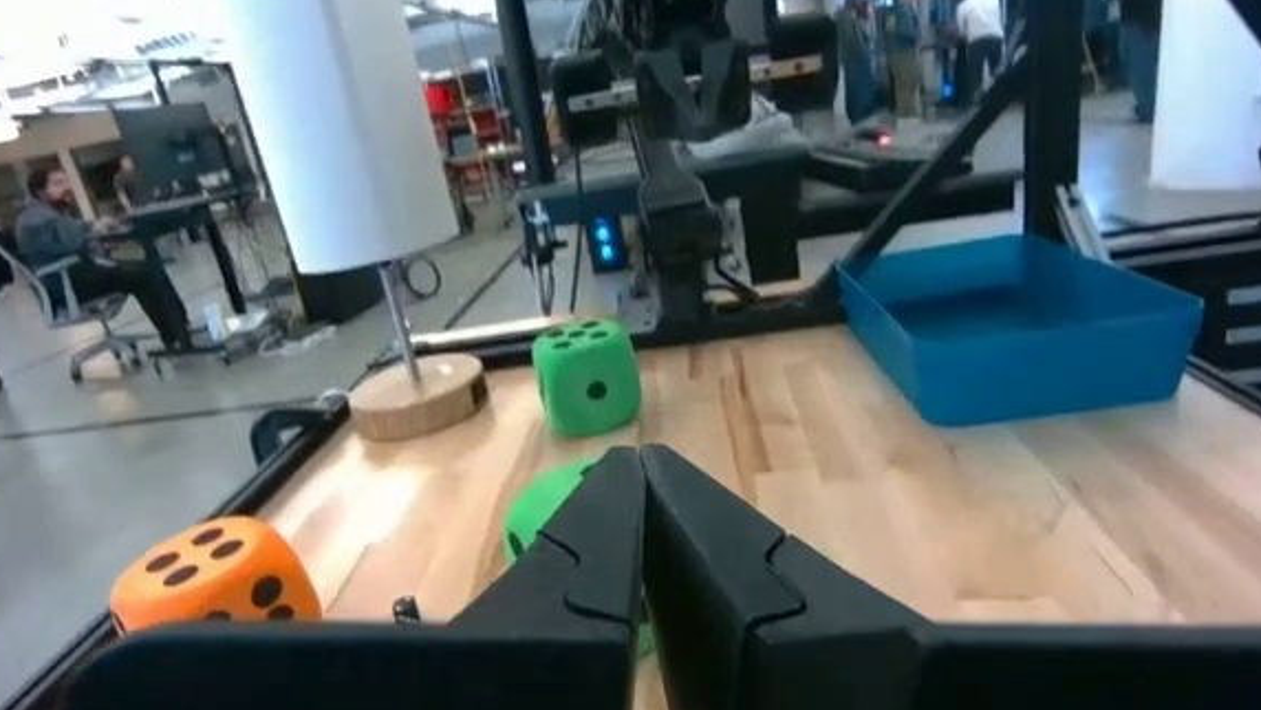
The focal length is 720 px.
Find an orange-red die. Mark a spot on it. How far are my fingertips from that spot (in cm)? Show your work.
Where the fingertips would meet: at (641, 471), depth ≈ 11.0 cm
Orange-red die: at (223, 572), depth ≈ 36.5 cm
Forward = object depth − fingertip depth = 36.5 − 11.0 = 25.5 cm
Right of the fingertips ≈ -19.1 cm
Down from the fingertips ≈ 9.7 cm
Total distance = √(forward² + right² + down²) = √(25.5² + (-19.1)² + 9.7²) = 33.3 cm
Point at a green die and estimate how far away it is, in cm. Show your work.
Position in the image: (585, 362)
Edges: (541, 389), (636, 368)
Size in pixels = √((636 − 541)² + (389 − 368)²) = 97 px
Physical size ≈ 8.1 cm
Distance = focal length × physical size / size in pixels = 720 × 8.1 / 97 = 60.1 cm
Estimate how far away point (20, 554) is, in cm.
256.3
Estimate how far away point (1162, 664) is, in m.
0.035
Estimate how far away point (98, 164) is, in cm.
511.6
